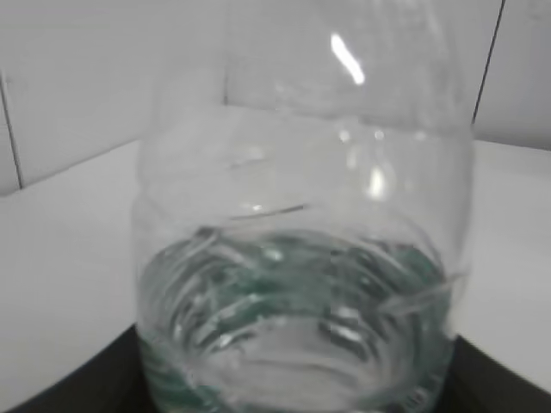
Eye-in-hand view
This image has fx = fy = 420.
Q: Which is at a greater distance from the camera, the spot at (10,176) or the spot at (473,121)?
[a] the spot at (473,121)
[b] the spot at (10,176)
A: [a] the spot at (473,121)
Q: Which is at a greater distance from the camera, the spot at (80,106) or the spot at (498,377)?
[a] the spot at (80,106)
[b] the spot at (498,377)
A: [a] the spot at (80,106)
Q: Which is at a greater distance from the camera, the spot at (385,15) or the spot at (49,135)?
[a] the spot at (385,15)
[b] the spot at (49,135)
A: [a] the spot at (385,15)
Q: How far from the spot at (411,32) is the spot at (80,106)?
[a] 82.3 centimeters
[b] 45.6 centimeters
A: [b] 45.6 centimeters
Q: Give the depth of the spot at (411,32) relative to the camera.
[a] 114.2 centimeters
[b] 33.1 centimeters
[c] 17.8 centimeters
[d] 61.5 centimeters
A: [d] 61.5 centimeters
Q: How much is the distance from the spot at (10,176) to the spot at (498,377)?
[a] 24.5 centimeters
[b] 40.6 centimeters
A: [b] 40.6 centimeters
